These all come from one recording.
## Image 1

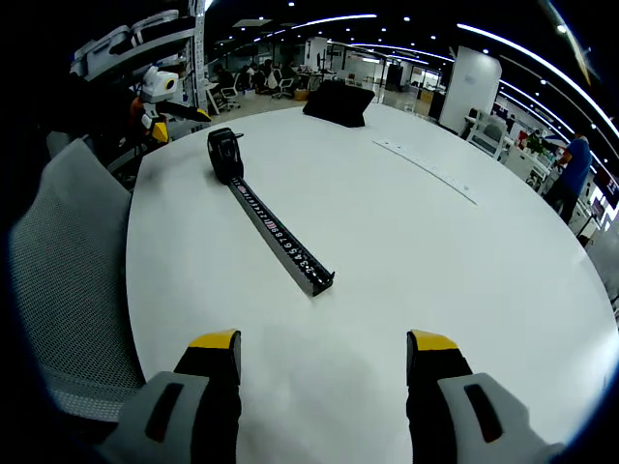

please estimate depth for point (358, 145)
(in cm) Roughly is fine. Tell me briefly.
Somewhere near 45 cm.
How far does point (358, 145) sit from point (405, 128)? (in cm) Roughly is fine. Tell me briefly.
33 cm or so.
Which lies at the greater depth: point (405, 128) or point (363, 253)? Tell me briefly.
Point (405, 128), I'd say.
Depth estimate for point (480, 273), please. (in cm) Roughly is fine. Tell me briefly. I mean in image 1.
22 cm, roughly.
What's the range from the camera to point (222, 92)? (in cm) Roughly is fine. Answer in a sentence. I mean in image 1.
It's about 326 cm away.
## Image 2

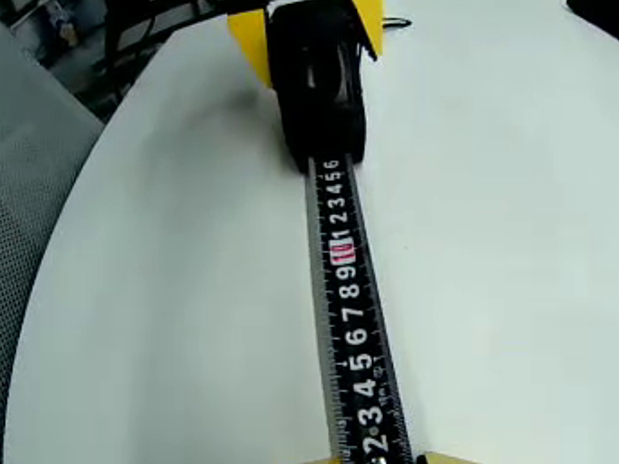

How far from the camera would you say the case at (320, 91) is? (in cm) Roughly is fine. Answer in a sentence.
I'd say 18 cm.
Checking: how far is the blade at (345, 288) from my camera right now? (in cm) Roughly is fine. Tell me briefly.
Estimated at 15 cm.
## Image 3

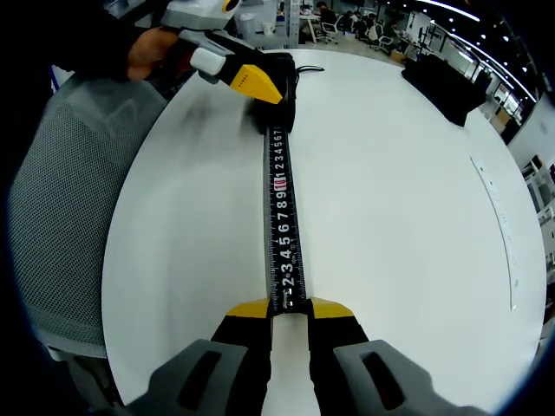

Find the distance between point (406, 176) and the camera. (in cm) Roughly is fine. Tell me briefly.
Depth: 17 cm.
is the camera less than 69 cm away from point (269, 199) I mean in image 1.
Yes
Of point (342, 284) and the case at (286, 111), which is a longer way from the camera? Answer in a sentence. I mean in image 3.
I'd go with the case at (286, 111).
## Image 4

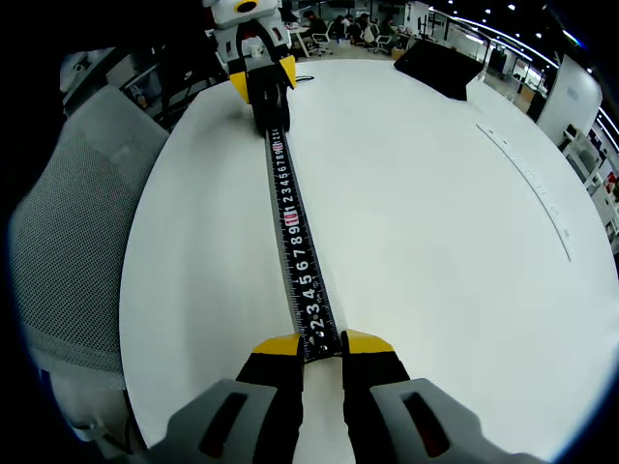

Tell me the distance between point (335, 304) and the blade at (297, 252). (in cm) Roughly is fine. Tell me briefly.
About 5 cm apart.
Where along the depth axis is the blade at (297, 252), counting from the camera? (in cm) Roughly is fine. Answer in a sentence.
The camera is 15 cm from the blade at (297, 252).
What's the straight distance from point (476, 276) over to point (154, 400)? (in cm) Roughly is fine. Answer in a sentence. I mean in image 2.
They're about 15 cm apart.
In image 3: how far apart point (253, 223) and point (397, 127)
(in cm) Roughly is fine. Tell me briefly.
About 24 cm apart.
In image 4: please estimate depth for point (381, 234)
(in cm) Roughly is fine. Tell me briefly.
Roughly 16 cm.
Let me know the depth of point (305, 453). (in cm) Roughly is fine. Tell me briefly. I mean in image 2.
Close to 12 cm.
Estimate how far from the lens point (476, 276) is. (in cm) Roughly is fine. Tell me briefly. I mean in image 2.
About 15 cm from the camera.
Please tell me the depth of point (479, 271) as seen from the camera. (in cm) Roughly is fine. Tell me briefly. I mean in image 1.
Maybe 22 cm.
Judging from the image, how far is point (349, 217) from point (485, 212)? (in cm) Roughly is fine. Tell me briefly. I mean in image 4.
Close to 15 cm.
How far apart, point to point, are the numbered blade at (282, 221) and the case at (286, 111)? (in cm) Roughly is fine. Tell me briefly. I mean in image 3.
12 cm or so.
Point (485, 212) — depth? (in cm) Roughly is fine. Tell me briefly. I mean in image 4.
16 cm.
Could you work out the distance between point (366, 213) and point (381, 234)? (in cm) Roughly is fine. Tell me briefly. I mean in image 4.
About 2 cm.
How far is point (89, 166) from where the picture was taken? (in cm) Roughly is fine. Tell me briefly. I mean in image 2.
Looks like 29 cm.
